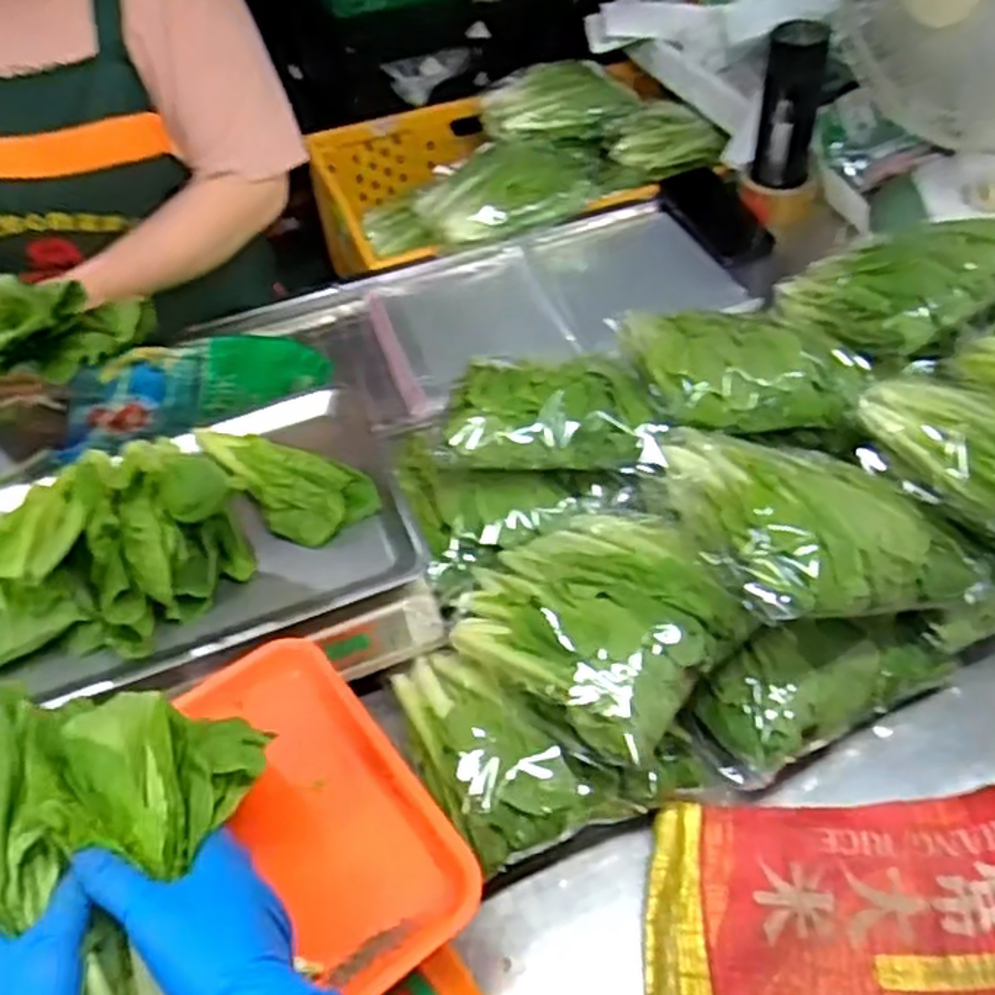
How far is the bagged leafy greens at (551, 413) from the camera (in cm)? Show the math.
Opposite edges: (443, 420), (662, 420)
Actual size ≈ 18.6 cm
Size in the image = 662 - 443 = 219 px
Focal length ≈ 900 px
Depth = focal length × actual size / size in the image = 900 × 18.6 / 219 = 76.4 cm
